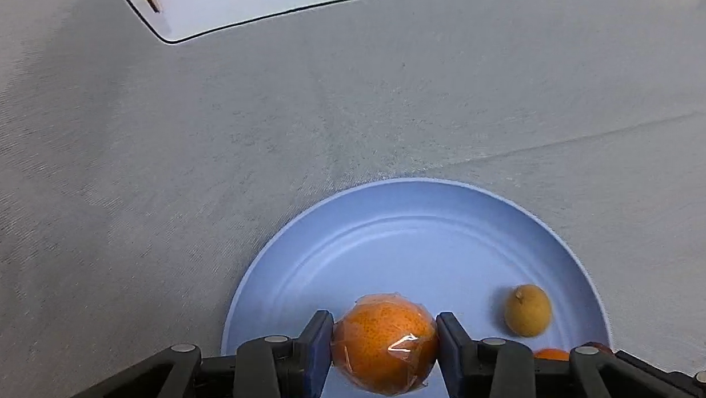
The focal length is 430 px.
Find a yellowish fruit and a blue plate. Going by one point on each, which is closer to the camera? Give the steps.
Yellowish fruit: at (528, 307), depth: about 20.7 cm
Blue plate: at (439, 243), depth: about 23.4 cm
Comparison: 20.7 < 23.4
Closer: yellowish fruit
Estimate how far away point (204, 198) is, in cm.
24.5
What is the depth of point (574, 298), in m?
0.21
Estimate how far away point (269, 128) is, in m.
0.28
